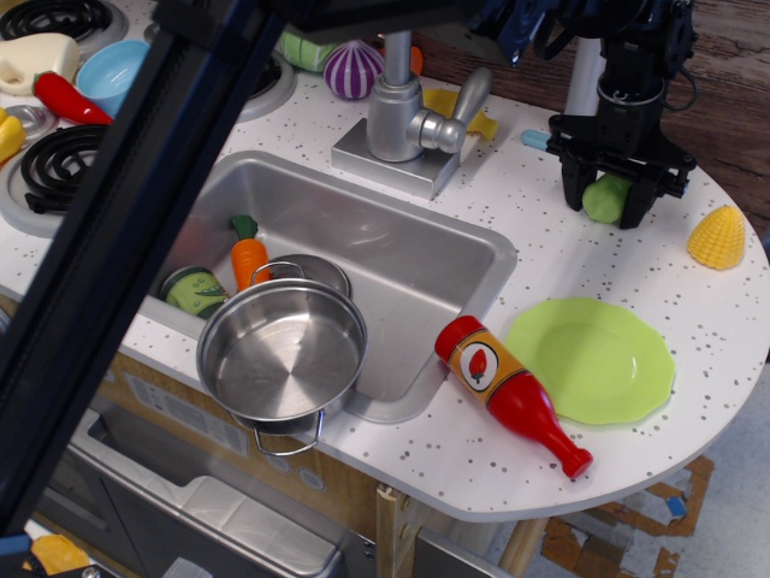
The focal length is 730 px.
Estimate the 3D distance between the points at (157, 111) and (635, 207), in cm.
40.0
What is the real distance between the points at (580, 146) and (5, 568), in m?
0.432
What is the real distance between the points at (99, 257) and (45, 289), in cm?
1.9
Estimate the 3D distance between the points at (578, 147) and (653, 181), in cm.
5.8
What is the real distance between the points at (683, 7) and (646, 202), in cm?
13.5
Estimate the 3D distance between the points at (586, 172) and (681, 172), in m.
0.073
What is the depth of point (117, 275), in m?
0.185
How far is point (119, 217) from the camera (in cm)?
17.9
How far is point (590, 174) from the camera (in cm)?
54.4
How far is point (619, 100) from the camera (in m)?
0.451
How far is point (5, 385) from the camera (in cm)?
18.8
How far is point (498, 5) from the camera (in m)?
0.190
